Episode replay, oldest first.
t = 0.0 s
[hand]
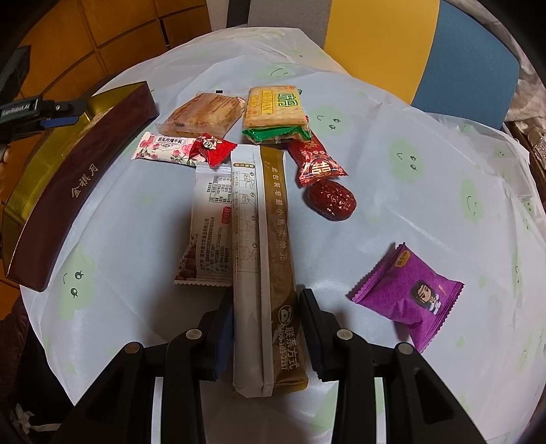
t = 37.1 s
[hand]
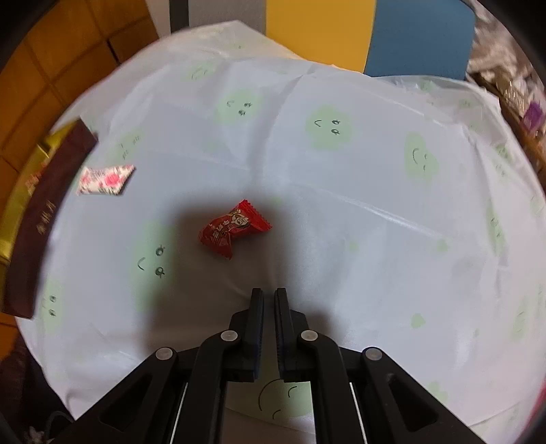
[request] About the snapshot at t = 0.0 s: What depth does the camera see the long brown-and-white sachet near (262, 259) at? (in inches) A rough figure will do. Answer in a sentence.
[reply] The camera is separated from the long brown-and-white sachet near (262, 259) by 5 inches.
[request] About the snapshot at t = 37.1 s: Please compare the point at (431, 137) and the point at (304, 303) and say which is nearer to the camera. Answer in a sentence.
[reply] Weighing the point at (431, 137) against the point at (304, 303) for camera distance, the nearer is the point at (304, 303).
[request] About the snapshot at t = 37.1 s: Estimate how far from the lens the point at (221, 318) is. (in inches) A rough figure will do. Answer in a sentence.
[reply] Measured from the camera, the point at (221, 318) is 5 inches away.
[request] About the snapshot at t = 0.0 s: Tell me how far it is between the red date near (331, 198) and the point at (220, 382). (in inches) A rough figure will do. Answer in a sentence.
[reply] From the red date near (331, 198) to the point at (220, 382) it is 5 inches.
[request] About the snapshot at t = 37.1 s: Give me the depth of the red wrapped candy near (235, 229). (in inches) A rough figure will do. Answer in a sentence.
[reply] The z-distance from the camera to the red wrapped candy near (235, 229) is 5 inches.
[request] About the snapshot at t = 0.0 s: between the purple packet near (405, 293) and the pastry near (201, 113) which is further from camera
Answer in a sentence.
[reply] Measured from the camera, the farther of the purple packet near (405, 293) and the pastry near (201, 113) is the pastry.
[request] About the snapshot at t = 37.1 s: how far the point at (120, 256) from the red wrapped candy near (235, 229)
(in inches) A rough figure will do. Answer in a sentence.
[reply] The distance separating the point at (120, 256) and the red wrapped candy near (235, 229) is roughly 4 inches.
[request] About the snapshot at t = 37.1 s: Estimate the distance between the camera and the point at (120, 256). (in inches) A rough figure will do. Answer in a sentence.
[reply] The distance from the camera to the point at (120, 256) comes out to 5 inches.
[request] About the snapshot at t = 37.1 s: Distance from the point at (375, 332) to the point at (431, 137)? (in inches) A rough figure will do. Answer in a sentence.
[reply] Going straight from the point at (431, 137) to the point at (375, 332) covers 9 inches.
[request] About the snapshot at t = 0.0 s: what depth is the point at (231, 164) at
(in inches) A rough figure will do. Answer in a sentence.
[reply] The distance from the camera to the point at (231, 164) is 6 inches.
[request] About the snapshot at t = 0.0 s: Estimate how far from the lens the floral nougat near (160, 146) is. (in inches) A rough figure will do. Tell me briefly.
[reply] The floral nougat near (160, 146) sits 6 inches from the camera.
